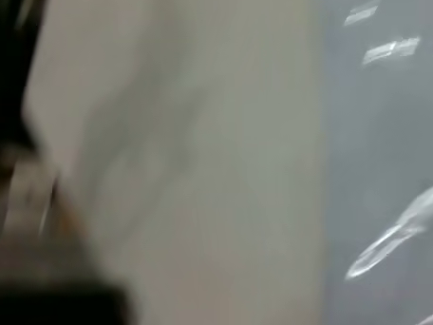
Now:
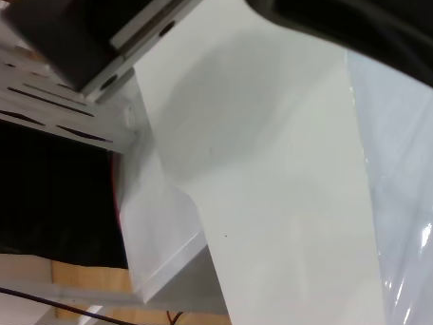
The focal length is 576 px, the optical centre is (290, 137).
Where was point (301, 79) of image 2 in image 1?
[183, 118]
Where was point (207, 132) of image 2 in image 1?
[127, 205]
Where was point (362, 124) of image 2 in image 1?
[235, 135]
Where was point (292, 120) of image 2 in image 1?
[185, 159]
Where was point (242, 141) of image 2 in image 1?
[154, 199]
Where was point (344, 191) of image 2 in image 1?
[237, 205]
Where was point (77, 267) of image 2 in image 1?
out of view
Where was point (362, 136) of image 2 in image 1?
[238, 146]
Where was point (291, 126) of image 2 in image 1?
[185, 166]
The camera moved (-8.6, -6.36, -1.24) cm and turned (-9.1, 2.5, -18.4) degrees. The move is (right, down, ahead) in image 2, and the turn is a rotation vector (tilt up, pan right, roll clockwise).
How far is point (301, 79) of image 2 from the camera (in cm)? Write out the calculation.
Same point in image 1: (183, 118)
Lens distortion: small
Corrected for the turn = (183, 118) rotated by (9.1, -2.5, 18.4) degrees = (181, -12)
Parallax in x = 181 - 301 = -120 px
Pixels from centre = 181 - 290 = -109 px
Depth = (focal length * move right - pixels from centre * move ahead) / parallax = (576 * (-8.6) - (-109) * (-1.24)) / (-120) = (-4953.6 - 135.16) / (-120) = -5088.76 / (-120) = 42.4 cm
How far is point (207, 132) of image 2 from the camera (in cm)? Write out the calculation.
Same point in image 1: (127, 205)
Lens distortion: small
Corrected for the turn = (127, 205) rotated by (9.1, -2.5, 18.4) degrees = (101, 55)
Parallax in x = 101 - 207 = -106 px
Pixels from centre = 101 - 290 = -189 px
Depth = (focal length * move right - pixels from centre * move ahead) / parallax = (576 * (-8.6) - (-189) * (-1.24)) / (-106) = (-4953.6 - 234.36) / (-106) = -5187.96 / (-106) = 48.9 cm
